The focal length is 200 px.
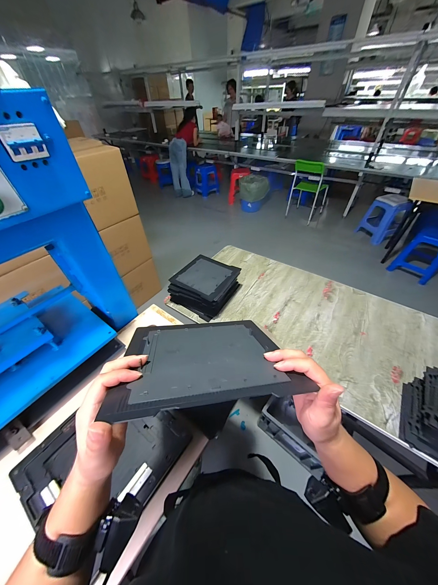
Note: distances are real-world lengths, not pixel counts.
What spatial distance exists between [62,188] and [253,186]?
2.609 m

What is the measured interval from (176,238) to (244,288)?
6.327ft

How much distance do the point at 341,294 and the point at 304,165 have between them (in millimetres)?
2030

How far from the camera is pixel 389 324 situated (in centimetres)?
82.0

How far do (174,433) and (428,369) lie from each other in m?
0.747

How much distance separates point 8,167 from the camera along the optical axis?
327mm

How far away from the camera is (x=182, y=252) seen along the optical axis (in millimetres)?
2510

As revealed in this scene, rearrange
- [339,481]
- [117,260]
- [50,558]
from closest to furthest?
[50,558] → [339,481] → [117,260]

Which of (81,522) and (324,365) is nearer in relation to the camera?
(81,522)

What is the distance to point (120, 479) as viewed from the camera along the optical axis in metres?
0.427

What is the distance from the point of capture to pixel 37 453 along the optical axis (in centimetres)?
43.9

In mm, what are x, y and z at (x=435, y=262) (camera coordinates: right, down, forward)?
(1957, -267, 1848)

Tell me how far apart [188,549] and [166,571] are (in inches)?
1.22

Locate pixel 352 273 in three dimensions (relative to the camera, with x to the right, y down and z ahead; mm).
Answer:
(1486, -208, 2262)

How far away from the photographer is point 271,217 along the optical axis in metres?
2.638

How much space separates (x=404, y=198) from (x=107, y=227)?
2661mm

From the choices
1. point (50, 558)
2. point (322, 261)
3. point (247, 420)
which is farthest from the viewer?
point (322, 261)

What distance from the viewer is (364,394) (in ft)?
2.098

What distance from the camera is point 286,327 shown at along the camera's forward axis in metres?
0.814

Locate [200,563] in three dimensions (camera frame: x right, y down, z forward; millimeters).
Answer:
(-25, 361, 264)

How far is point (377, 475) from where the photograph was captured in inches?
10.48

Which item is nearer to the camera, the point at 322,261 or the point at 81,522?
the point at 81,522
